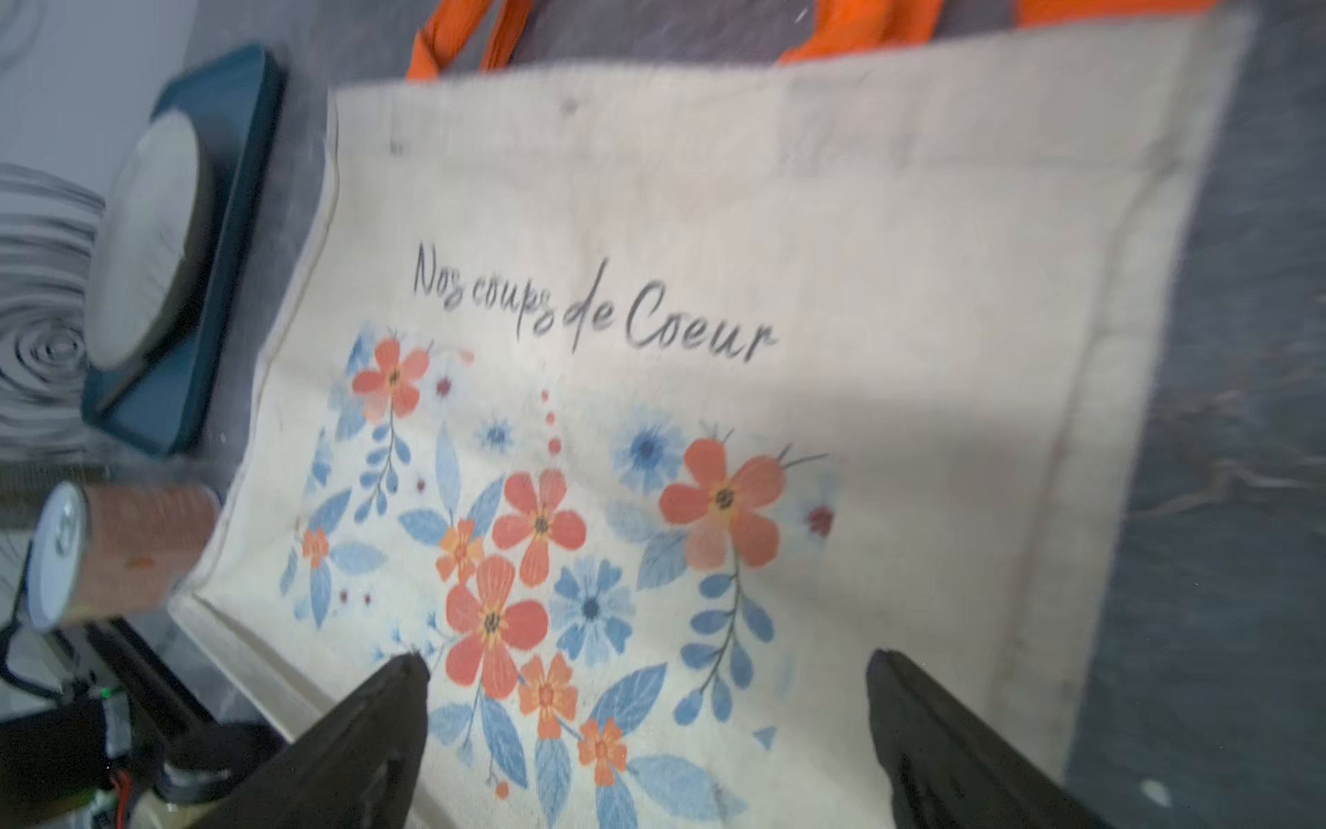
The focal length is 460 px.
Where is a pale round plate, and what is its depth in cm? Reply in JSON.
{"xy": [154, 234], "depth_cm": 41.2}
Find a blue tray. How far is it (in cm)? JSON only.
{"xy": [228, 93], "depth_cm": 40.4}
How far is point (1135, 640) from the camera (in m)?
0.11
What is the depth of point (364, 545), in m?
0.24
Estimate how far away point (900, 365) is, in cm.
14.0
